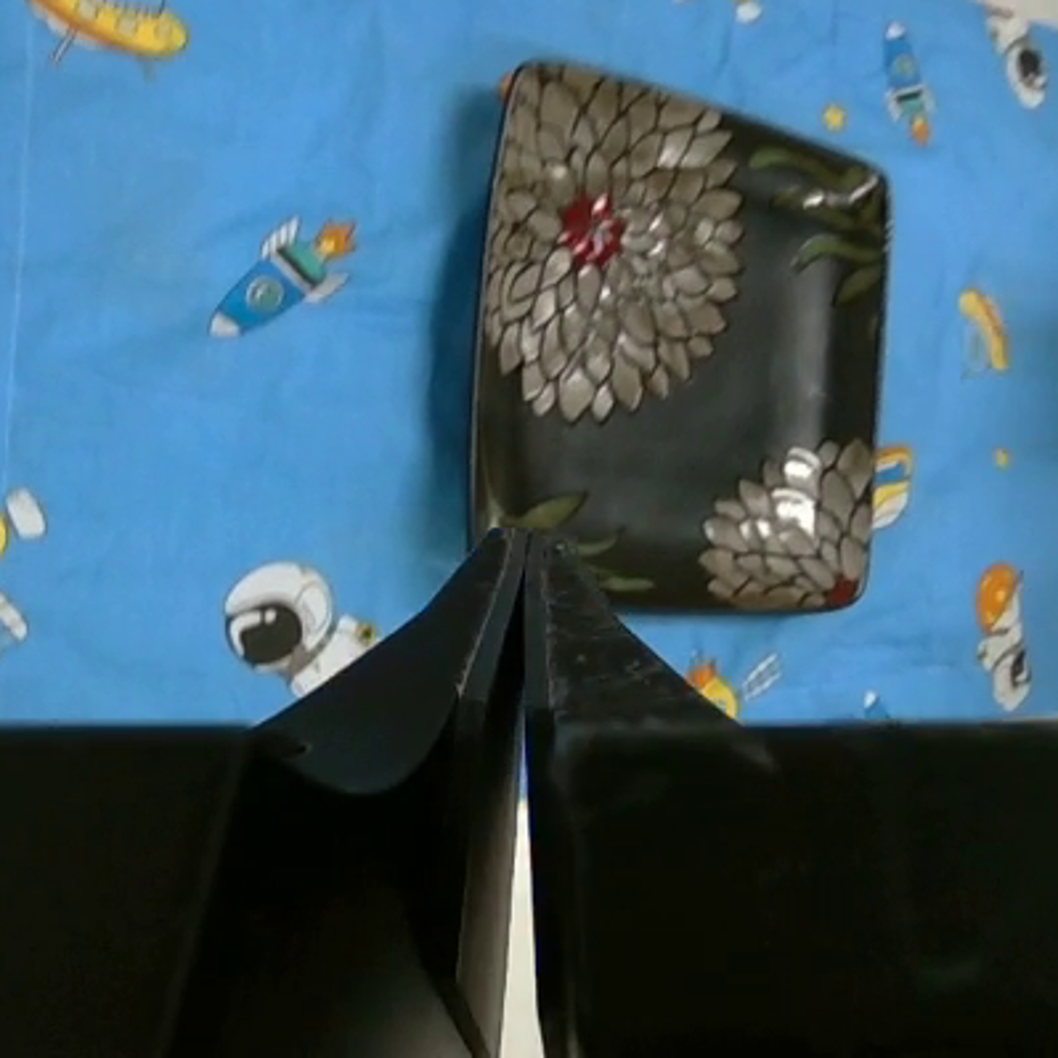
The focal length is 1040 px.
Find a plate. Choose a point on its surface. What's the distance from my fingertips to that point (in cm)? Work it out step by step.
Where the fingertips would meet: at (523, 549), depth ≈ 14.9 cm
Plate: at (682, 277), depth ≈ 41.0 cm
Ahead = object depth - fingertip depth = 41.0 - 14.9 = 26.1 cm
Right of the fingertips ≈ 5.3 cm
Down from the fingertips ≈ -7.9 cm
Straight-line distance = √(ahead² + right² + down²) = √(26.1² + 5.3² + (-7.9)²) = 27.8 cm
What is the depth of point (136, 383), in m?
0.315
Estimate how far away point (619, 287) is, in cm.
39.5
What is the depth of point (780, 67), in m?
0.444
